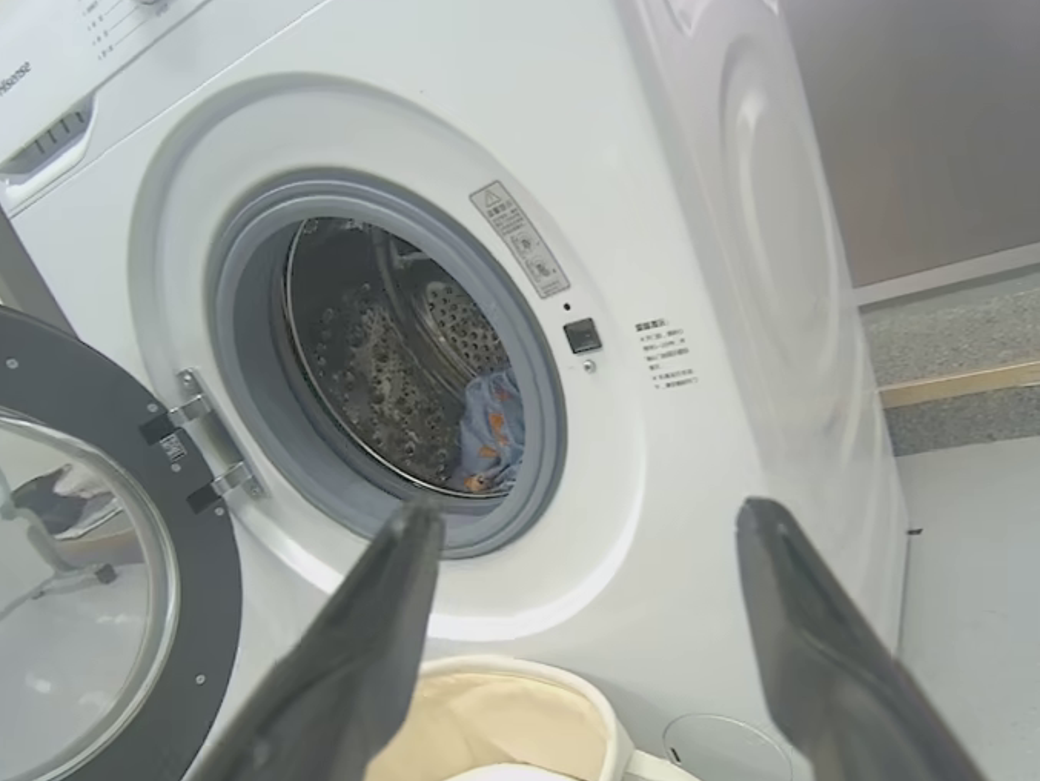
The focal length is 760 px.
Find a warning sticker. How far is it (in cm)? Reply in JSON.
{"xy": [496, 203], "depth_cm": 47.9}
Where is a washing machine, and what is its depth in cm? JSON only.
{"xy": [387, 108], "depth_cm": 47.5}
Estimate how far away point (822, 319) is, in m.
0.660
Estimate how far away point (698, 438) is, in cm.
48.3
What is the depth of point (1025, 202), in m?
1.145
